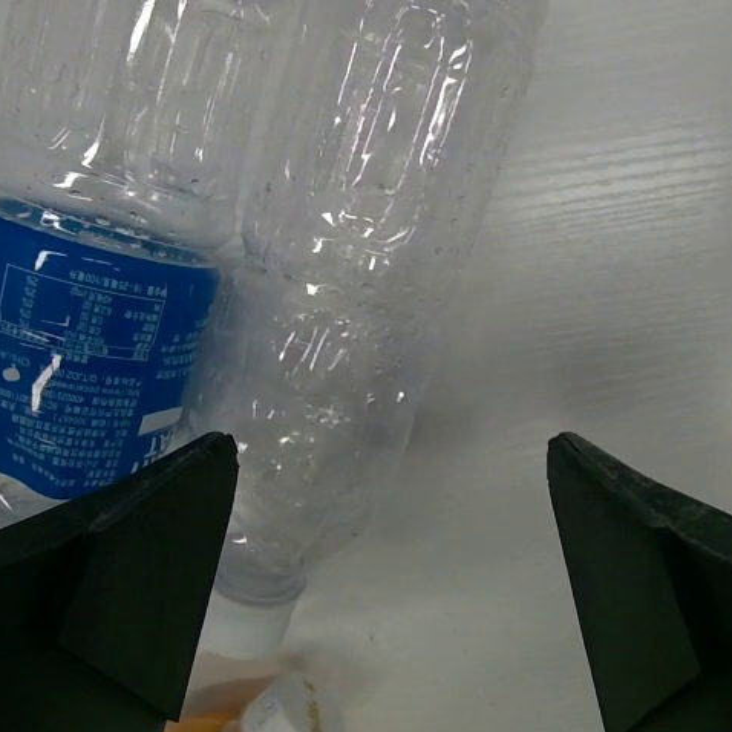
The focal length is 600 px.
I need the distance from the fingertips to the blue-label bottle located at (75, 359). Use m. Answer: 0.08m
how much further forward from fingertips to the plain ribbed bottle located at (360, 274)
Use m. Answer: 0.08m
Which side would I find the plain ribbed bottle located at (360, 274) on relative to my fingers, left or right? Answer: left
